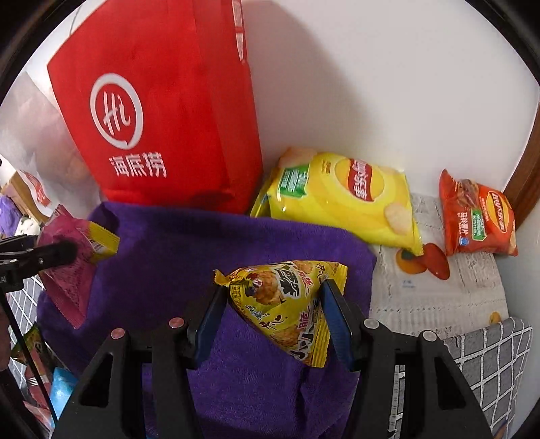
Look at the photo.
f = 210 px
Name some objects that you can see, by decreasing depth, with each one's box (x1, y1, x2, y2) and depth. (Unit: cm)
1. yellow potato chip bag: [251, 148, 423, 256], 19.8 cm
2. purple towel: [38, 202, 375, 439], 12.4 cm
3. yellow potato chip bag: [215, 260, 347, 367], 9.4 cm

